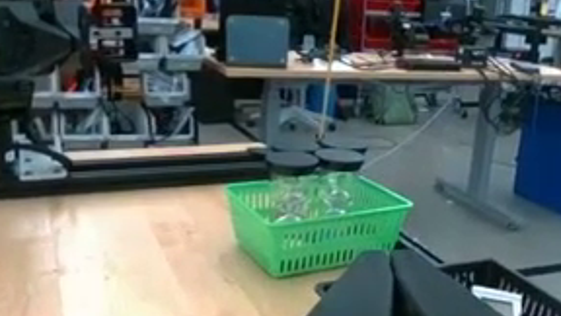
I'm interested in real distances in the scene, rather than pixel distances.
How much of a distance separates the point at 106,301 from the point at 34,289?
6.3 centimetres

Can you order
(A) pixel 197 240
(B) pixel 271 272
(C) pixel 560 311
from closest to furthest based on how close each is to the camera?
1. (C) pixel 560 311
2. (B) pixel 271 272
3. (A) pixel 197 240

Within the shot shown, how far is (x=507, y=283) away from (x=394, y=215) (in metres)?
0.143

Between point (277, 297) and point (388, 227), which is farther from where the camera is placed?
point (388, 227)

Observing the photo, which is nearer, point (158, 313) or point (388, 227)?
point (158, 313)

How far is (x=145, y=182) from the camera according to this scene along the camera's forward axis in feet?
2.544

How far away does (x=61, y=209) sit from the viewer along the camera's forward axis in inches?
27.36

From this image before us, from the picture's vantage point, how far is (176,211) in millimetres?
710

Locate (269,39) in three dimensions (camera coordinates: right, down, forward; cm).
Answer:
(-3.5, -44.2, 239.4)

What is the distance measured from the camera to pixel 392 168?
3.885 metres

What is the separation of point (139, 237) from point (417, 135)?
4.027m

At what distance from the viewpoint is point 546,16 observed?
16.554 feet

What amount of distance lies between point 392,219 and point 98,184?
361mm

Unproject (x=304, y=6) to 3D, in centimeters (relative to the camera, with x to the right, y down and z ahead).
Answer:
(14.3, -84.4, 355.2)

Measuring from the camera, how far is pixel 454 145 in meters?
4.459

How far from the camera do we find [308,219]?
55.6 cm

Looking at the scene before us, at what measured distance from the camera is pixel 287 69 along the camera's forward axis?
2414 millimetres

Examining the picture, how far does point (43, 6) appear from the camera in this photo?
1.905 feet

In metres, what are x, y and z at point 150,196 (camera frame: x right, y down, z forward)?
(-0.151, 0.045, 0.756)

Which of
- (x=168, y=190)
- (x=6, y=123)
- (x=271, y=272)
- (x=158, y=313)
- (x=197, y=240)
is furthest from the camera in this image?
(x=168, y=190)

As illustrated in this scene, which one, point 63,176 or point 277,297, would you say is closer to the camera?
point 277,297

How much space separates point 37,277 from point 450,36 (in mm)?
3106
